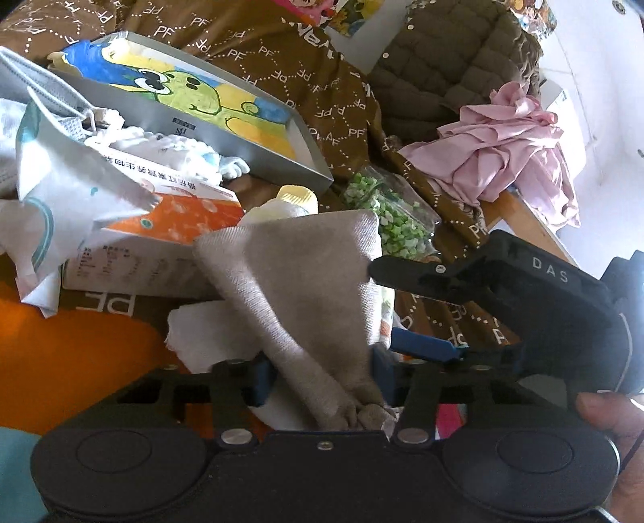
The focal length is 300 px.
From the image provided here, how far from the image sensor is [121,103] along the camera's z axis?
0.189m

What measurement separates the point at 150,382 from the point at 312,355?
0.074 m

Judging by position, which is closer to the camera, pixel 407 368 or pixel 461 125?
pixel 407 368

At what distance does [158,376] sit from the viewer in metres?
0.084

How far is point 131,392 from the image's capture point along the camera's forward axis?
0.074m

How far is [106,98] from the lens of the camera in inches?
7.05

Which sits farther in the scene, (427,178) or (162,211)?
(427,178)

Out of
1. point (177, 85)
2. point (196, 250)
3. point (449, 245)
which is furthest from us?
point (449, 245)

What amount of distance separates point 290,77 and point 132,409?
629 millimetres

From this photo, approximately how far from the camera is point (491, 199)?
22.18 inches

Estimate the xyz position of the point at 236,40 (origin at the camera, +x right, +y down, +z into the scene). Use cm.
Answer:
(-16.7, -44.1, 41.1)

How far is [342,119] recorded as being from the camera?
55.2 centimetres

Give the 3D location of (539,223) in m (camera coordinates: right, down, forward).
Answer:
(0.444, -0.112, 0.505)

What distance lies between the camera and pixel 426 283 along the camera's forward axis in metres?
0.141

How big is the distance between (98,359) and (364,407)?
127 mm

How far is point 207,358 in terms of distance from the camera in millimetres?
134

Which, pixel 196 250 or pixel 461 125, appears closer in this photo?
pixel 196 250

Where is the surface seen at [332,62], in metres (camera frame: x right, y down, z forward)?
(0.016, -0.511, 0.583)

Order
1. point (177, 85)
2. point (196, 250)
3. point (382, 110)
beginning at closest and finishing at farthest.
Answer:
point (196, 250) → point (177, 85) → point (382, 110)

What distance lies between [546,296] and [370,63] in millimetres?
1253

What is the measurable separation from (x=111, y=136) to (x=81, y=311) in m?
0.112

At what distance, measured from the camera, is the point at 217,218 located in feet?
0.592

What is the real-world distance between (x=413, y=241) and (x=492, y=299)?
23.8 cm
